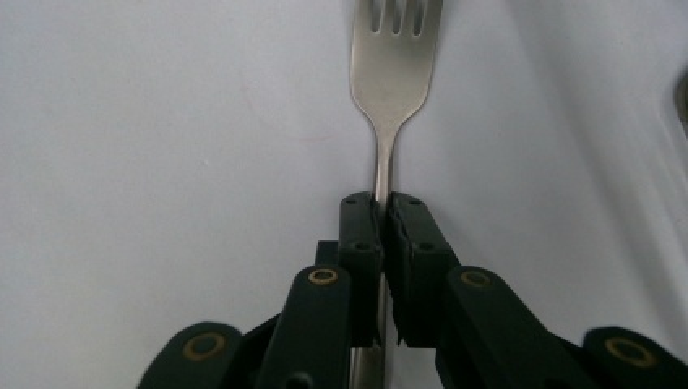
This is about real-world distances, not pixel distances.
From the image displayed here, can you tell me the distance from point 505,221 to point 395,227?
4.5 centimetres

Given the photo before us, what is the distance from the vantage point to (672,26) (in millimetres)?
100

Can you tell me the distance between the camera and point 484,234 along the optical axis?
107 mm

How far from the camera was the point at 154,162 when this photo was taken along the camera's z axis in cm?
10.6

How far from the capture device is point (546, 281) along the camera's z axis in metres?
0.109

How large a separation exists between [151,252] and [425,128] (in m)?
0.092

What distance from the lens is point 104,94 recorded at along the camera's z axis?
0.104 meters

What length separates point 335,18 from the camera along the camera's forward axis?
0.101 m

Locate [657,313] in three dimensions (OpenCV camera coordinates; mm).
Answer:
(98, 37, 109)

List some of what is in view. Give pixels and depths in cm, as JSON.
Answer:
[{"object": "fork", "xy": [395, 73], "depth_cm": 10.1}]

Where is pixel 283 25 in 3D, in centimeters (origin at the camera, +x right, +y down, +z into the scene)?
(-1.7, -4.9, 10.1)

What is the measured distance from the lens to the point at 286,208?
4.22 inches

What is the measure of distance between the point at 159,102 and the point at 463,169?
0.303 feet

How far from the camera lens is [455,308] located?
0.209 feet

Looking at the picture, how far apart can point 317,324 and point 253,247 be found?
2.28 inches
